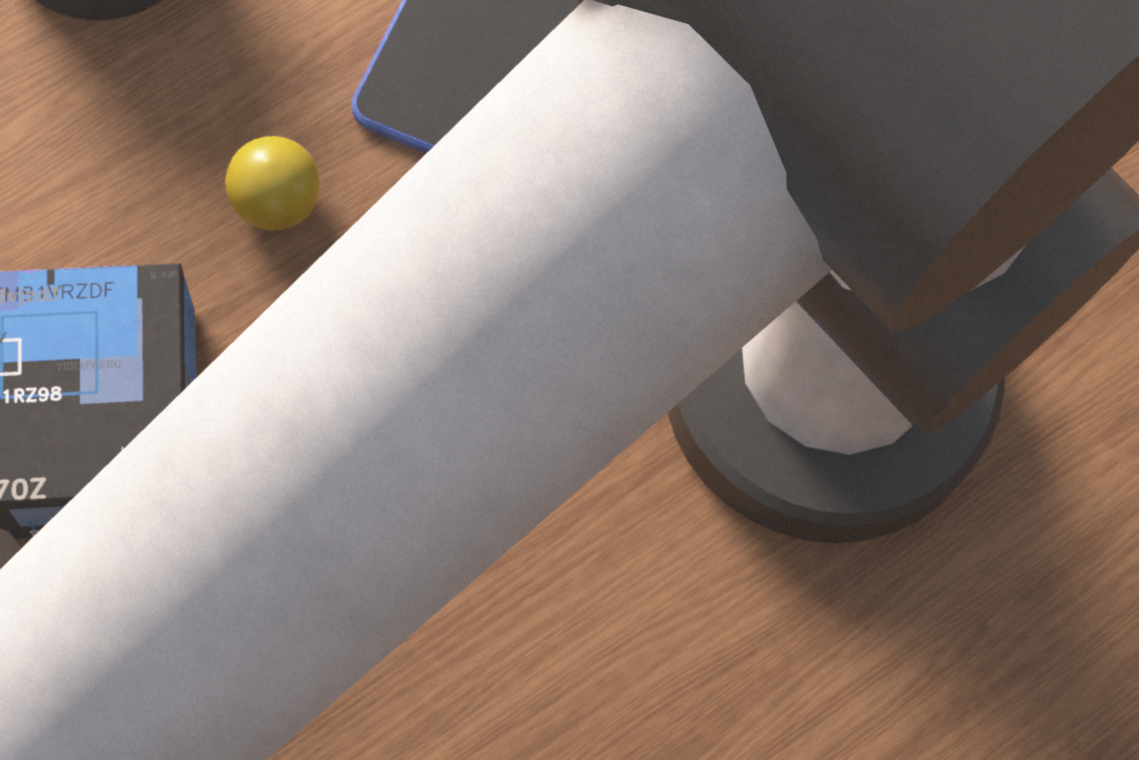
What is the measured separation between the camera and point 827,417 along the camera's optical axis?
2.575 ft

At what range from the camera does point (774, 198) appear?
0.417m

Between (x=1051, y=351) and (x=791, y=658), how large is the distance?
18.1cm

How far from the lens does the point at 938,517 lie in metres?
0.851

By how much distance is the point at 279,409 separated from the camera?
452mm

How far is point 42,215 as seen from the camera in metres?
0.871

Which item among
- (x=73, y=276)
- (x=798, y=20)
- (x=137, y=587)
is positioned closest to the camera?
(x=798, y=20)

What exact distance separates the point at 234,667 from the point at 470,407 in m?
0.088

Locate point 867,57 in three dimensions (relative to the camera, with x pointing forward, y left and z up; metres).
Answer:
(0.387, -0.057, 0.062)

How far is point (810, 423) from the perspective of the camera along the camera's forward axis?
0.798m

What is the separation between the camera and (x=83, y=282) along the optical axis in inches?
31.69

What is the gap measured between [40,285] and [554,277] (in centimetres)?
43.1

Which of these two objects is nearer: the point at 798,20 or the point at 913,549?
the point at 798,20

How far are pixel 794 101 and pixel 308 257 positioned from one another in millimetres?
498

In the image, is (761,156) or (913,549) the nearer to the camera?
(761,156)

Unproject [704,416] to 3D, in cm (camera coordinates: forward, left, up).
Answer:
(82.2, -5.5, -1.5)

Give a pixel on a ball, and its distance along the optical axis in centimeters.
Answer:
(272,182), 84.1 centimeters

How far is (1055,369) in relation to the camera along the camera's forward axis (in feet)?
2.876
